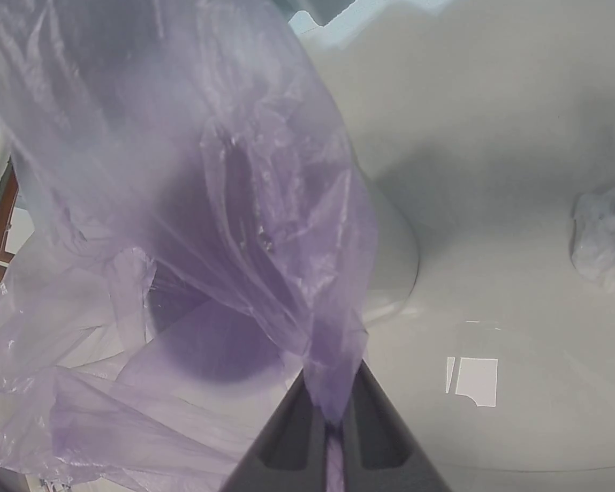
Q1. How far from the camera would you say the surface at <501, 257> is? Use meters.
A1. Around 0.274 m.

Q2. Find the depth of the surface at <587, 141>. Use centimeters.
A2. Around 21.5 cm.

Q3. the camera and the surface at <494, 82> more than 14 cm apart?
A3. Yep.

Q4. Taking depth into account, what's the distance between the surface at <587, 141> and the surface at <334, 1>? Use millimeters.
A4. Around 492 mm.

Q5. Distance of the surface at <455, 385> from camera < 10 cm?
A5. Nope.

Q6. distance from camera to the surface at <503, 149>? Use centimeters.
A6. Around 28.0 cm.

